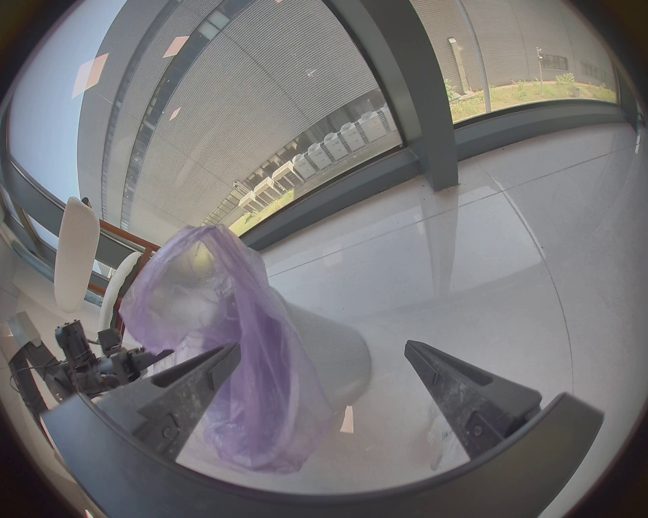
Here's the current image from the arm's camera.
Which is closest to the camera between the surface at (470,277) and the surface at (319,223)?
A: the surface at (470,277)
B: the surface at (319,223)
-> A
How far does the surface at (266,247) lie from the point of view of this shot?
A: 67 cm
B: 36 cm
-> A
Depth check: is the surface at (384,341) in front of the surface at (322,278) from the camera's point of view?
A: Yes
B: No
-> A
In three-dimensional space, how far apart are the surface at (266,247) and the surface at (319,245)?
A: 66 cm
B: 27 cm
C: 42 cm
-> B
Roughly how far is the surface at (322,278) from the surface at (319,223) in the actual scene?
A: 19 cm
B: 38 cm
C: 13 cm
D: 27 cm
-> A
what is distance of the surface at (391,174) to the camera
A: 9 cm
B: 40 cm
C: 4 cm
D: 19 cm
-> B
